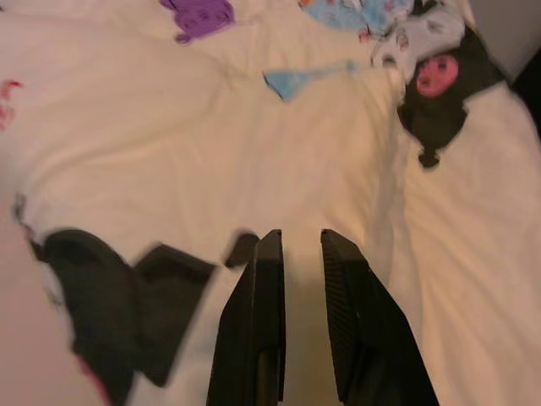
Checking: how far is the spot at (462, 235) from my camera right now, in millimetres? 268 millimetres.
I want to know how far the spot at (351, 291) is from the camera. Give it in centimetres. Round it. 8 centimetres.
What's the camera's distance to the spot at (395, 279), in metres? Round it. 0.25 metres.
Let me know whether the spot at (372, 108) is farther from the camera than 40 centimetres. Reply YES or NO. NO.
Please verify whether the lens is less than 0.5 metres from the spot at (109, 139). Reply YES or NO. YES.
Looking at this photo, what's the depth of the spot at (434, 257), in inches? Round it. 10 inches.
